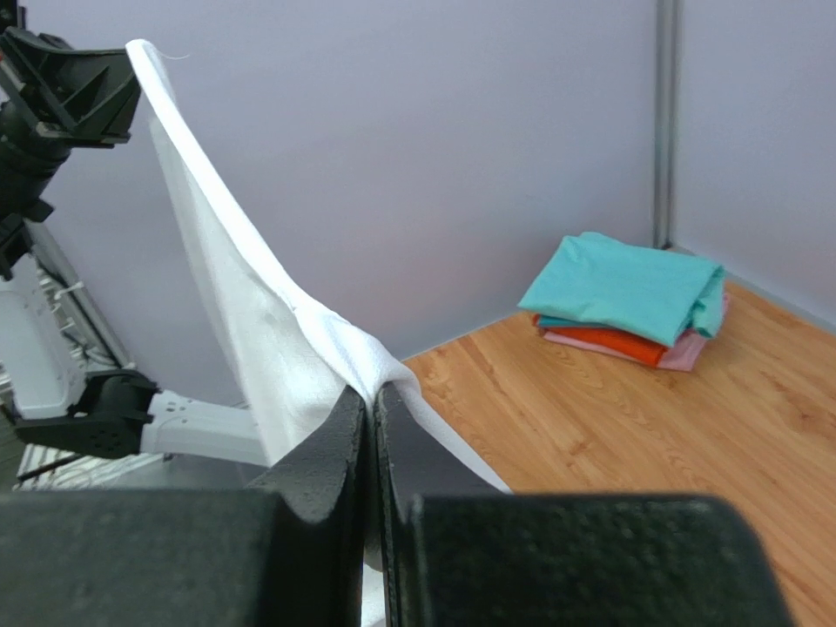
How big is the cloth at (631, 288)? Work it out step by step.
Physical span: about 26.5 cm
Edge pixels: (545, 267), (721, 311)
Apparent span = sqrt((721 - 545)^2 + (311 - 267)^2) = 181 px
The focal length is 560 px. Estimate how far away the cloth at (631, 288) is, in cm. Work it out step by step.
Distance = focal length * physical span / apparent span = 560 * 26.5 / 181 = 82.0 cm
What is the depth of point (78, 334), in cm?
81.9
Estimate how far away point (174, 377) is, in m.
0.91
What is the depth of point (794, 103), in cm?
75.8
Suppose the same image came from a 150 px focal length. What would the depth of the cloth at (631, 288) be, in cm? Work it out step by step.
Distance = focal length * physical span / apparent span = 150 * 26.5 / 181 = 22.0 cm
